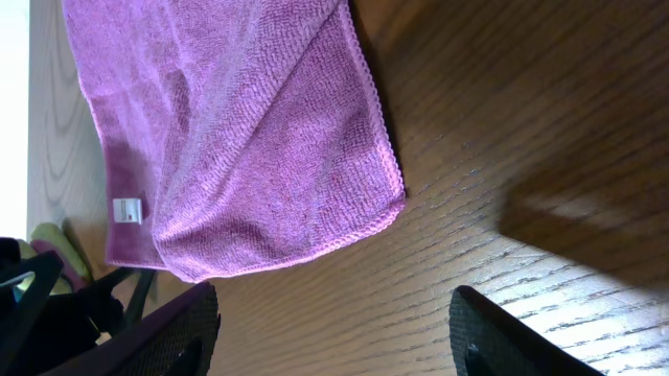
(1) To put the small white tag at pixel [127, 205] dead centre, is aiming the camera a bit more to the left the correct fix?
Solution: yes
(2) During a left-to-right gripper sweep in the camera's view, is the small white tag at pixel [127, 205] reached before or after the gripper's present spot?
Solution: before
